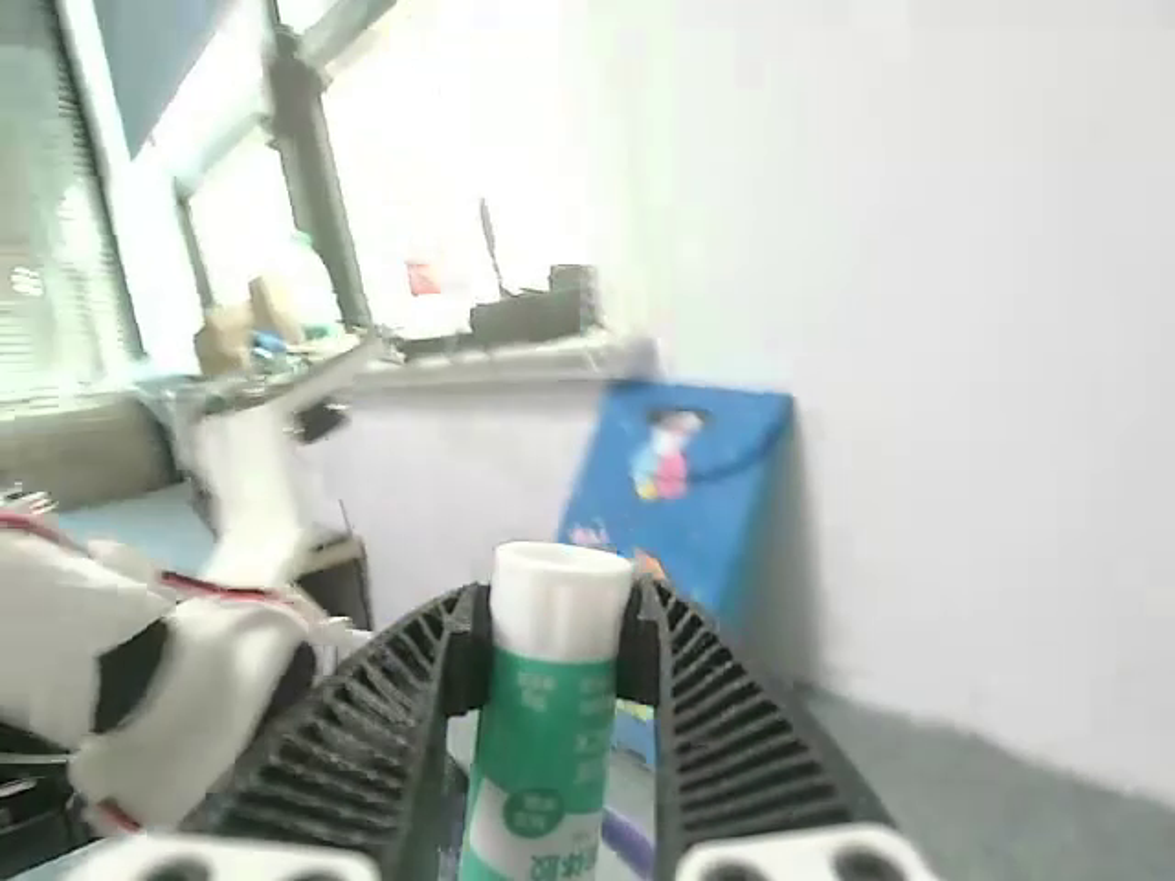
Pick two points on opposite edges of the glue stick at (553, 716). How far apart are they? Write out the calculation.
Actual span ≈ 1.8 cm
Edge pixels: (482, 709), (611, 723)
Span in pixels = √((611 - 482)² + (723 - 709)²) = 130 px
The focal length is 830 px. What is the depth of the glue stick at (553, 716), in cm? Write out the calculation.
Depth = focal length × actual span / span in pixels = 830 × 1.8 / 130 = 11.5 cm
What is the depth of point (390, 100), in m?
1.13
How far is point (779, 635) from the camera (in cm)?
63.8
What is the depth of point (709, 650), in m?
0.11
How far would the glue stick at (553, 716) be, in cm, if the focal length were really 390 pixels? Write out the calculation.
Depth = focal length × actual span / span in pixels = 390 × 1.8 / 130 = 5.4 cm
